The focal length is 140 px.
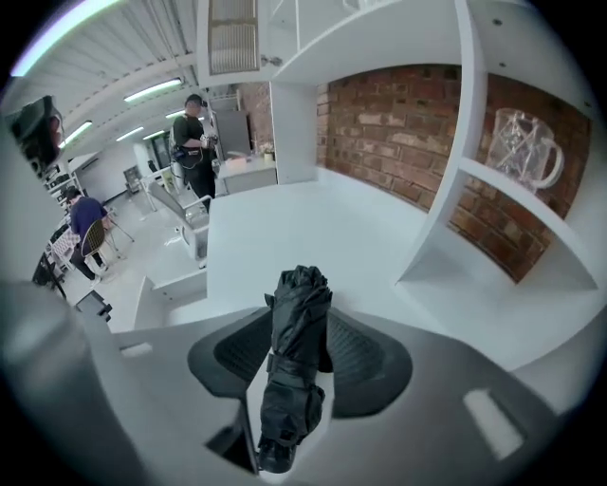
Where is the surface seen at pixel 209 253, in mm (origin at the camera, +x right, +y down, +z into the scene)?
(-254, 41, 356)

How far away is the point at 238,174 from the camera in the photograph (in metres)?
1.152

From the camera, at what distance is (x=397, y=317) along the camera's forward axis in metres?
0.218

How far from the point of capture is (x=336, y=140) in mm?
671

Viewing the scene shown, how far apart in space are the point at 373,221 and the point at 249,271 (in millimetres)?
426

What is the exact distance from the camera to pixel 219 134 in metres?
1.894

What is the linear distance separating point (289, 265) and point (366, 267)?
180 mm

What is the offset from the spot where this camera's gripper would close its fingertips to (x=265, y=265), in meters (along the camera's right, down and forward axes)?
(-0.077, 0.008, 0.220)

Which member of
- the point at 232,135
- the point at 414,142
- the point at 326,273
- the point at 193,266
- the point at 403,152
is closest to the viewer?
the point at 326,273

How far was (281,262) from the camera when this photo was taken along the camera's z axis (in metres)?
0.333

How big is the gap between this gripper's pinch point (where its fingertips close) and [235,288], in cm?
22.0

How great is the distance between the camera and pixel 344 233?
1.373 feet

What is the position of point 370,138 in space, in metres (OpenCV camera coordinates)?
(0.292, -0.426, 0.501)

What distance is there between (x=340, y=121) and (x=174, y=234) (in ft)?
8.477

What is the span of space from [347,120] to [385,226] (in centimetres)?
53.7

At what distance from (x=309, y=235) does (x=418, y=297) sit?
0.309 m

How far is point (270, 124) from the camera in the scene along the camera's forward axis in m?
1.353

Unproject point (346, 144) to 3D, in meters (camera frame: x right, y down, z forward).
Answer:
(0.227, -0.470, 0.627)

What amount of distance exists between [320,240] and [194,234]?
2.568 feet

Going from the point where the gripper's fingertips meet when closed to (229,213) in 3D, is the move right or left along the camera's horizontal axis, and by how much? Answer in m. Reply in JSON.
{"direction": "left", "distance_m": 0.274}

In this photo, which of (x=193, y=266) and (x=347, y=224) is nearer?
(x=347, y=224)

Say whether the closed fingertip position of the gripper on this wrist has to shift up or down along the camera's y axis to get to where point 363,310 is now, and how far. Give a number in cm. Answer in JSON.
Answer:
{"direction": "down", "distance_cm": 7.9}

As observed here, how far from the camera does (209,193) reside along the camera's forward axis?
5.610ft

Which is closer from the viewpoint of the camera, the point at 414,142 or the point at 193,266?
the point at 414,142

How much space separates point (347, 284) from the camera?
28.3 centimetres

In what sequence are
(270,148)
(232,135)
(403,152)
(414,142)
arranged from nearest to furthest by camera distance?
(414,142) → (403,152) → (270,148) → (232,135)

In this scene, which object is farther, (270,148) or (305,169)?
(270,148)
